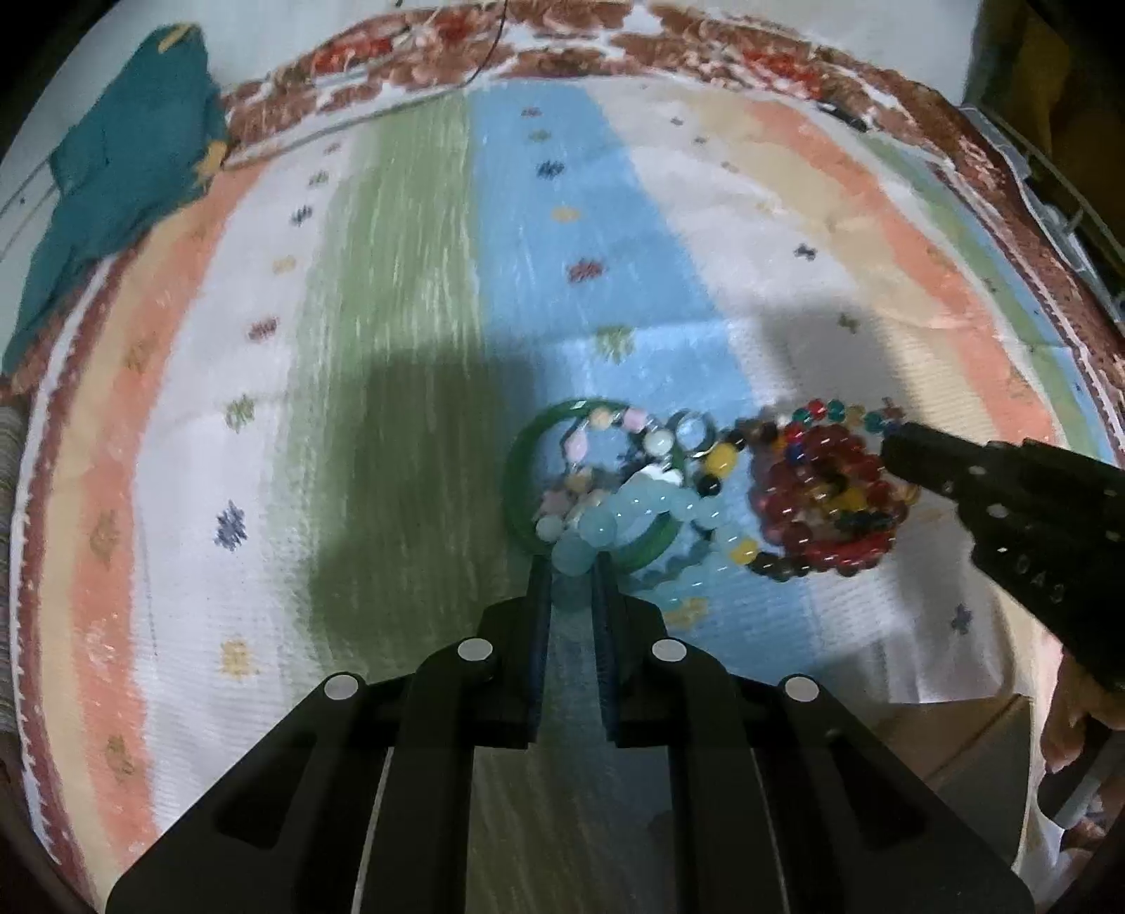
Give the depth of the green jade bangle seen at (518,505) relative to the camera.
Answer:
Its depth is about 0.163 metres.
